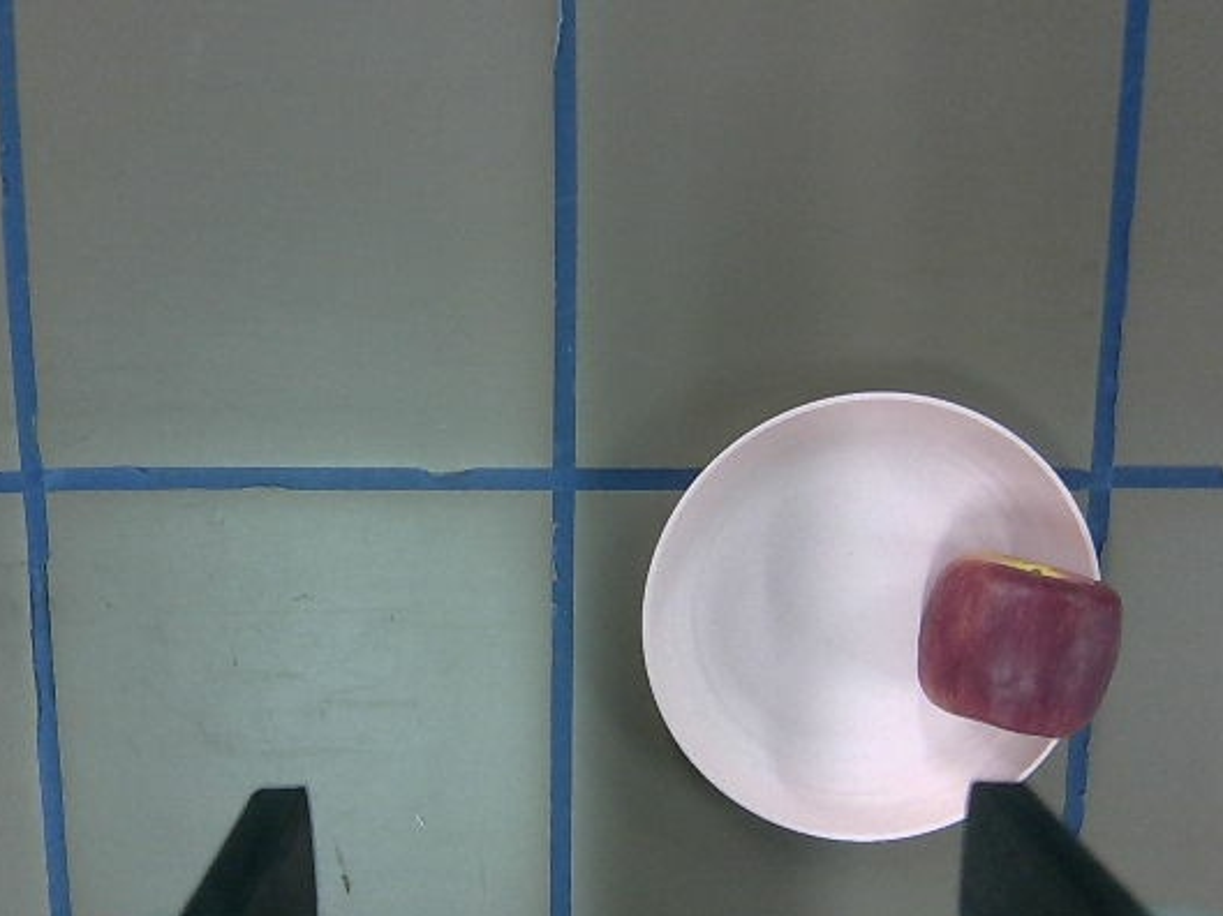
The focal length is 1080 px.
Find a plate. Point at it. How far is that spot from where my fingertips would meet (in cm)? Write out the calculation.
Where the fingertips would meet: at (635, 813), depth ≈ 15.9 cm
Plate: at (798, 560), depth ≈ 48.0 cm
Forward = object depth - fingertip depth = 48.0 - 15.9 = 32.1 cm
Right of the fingertips ≈ 9.6 cm
Down from the fingertips ≈ -3.4 cm
Distance = √(forward² + right² + down²) = √(32.1² + 9.6² + (-3.4)²) = 33.7 cm
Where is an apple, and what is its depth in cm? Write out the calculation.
Pixel: (1018, 634)
Edge pixels: (997, 724), (1038, 562)
Apparent size = √((1038 - 997)² + (724 - 562)²) = 167 px
Real size ≈ 6.7 cm
Distance from the camera = focal length · real size / apparent size = 1080 · 6.7 / 167 = 43.3 cm
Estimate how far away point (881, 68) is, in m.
0.454
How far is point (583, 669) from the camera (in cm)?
49.3
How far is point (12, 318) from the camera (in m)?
0.471
